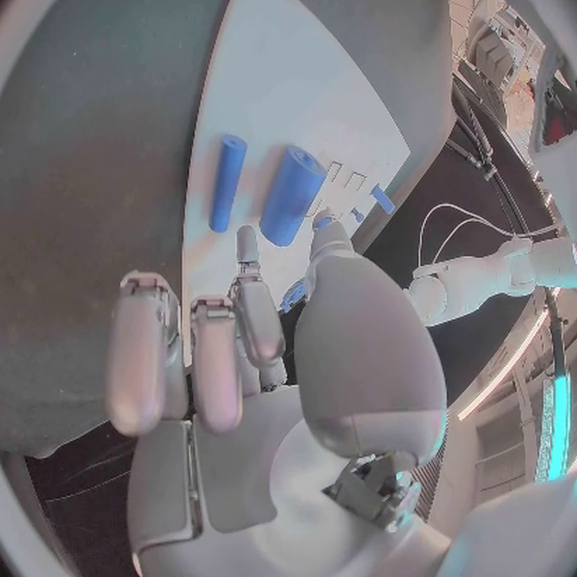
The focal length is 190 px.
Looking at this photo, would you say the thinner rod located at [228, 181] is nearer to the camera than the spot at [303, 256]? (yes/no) yes
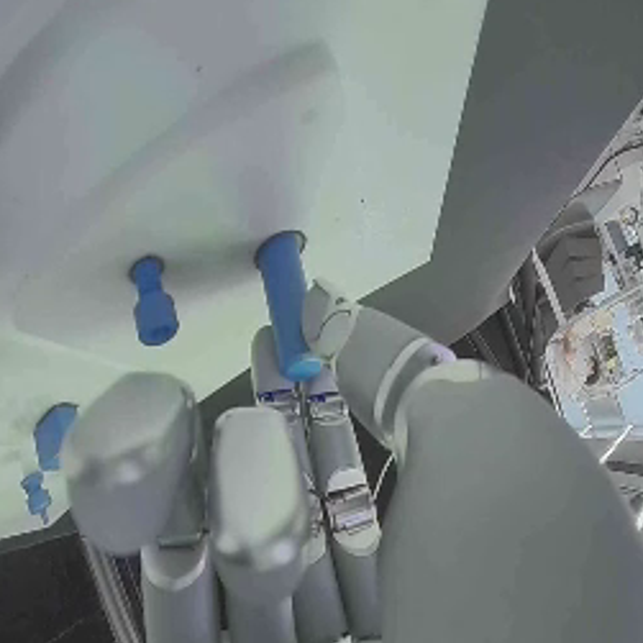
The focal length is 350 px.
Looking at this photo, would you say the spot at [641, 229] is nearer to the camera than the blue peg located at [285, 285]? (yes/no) no
